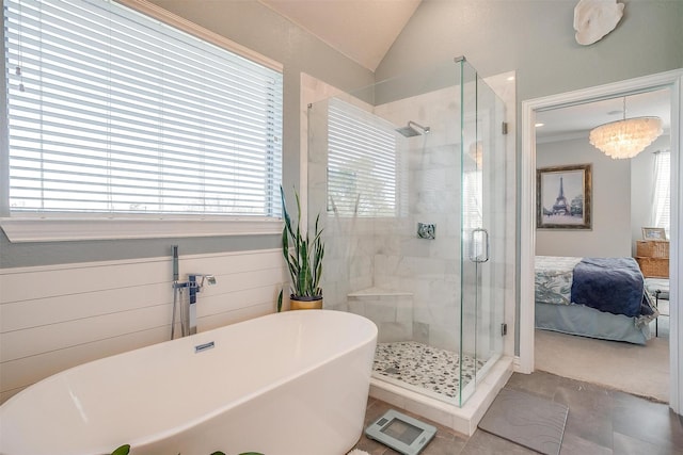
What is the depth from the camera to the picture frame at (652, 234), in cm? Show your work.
Edges: (642, 233), (665, 234)
True size across the line of sight ≈ 38.9 cm
Apparent size = √((665 - 642)² + (234 - 233)²) = 23 px
Focal length ≈ 330 px
Depth = focal length · true size / apparent size = 330 · 38.9 / 23 = 558.1 cm
